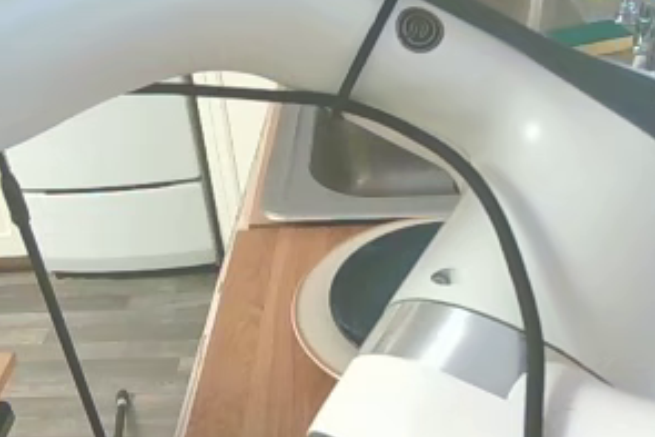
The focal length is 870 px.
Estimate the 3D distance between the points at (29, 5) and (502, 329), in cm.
15.1
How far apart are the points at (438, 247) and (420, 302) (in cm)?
2.6
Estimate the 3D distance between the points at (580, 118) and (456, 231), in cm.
4.9
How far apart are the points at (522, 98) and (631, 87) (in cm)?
3.1
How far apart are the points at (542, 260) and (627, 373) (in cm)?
3.6
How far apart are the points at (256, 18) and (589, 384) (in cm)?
14.5
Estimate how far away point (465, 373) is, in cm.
21.8
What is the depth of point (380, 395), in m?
0.226
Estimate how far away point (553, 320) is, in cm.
22.2
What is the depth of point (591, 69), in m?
0.263
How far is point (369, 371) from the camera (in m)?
0.236
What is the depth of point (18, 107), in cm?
25.5
